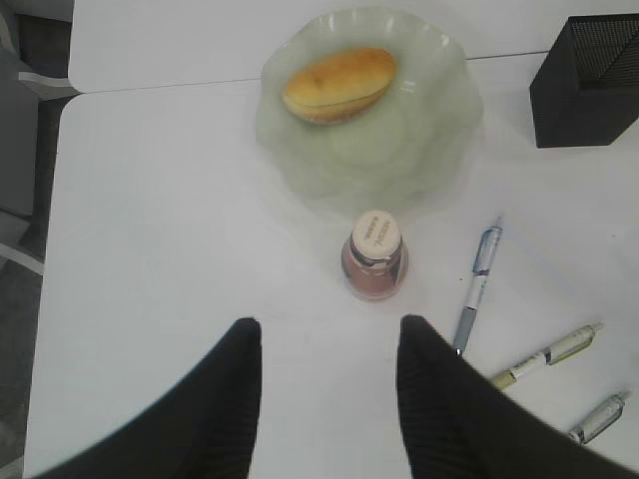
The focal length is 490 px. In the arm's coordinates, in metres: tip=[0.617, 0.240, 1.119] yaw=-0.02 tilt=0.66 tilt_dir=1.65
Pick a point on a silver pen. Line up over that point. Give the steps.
Silver pen: pixel (600, 419)
Spot straight below the gripper: (351, 364)
Error right in the image ≈ 0.210 m
Error up in the image ≈ -0.042 m
Image right, in the arm's axes = (cos(yaw), sin(yaw)) = (cos(-0.02), sin(-0.02)) = (1.000, -0.020)
Image up, in the arm's axes = (-sin(yaw), cos(yaw)) = (0.020, 1.000)
Move = error right · image right + error up · image up = 0.210 · (1.000, -0.020) + (-0.042) · (0.020, 1.000) = (0.209, -0.046) m
New position = tip + move = (0.617, 0.240) + (0.209, -0.046) = (0.826, 0.194) m
Distance to move = √(0.209² + (-0.046)²) = 0.214 m
Lined up to begin with (within 0.02 m)? 0.214 ≥ 0.02, so no
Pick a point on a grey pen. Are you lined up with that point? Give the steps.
Grey pen: pixel (491, 237)
Spot straight below the gripper: (351, 364)
Error right in the image ≈ 0.135 m
Error up in the image ≈ 0.119 m
Image right, in the arm's axes = (cos(yaw), sin(yaw)) = (cos(-0.02), sin(-0.02)) = (1.000, -0.020)
Image up, in the arm's axes = (-sin(yaw), cos(yaw)) = (0.020, 1.000)
Move = error right · image right + error up · image up = 0.135 · (1.000, -0.020) + 0.119 · (0.020, 1.000) = (0.137, 0.116) m
New position = tip + move = (0.617, 0.240) + (0.137, 0.116) = (0.754, 0.356) m
Distance to move = √(0.137² + 0.116²) = 0.180 m
Lined up (within 0.02 m)? 0.180 ≥ 0.02, so no
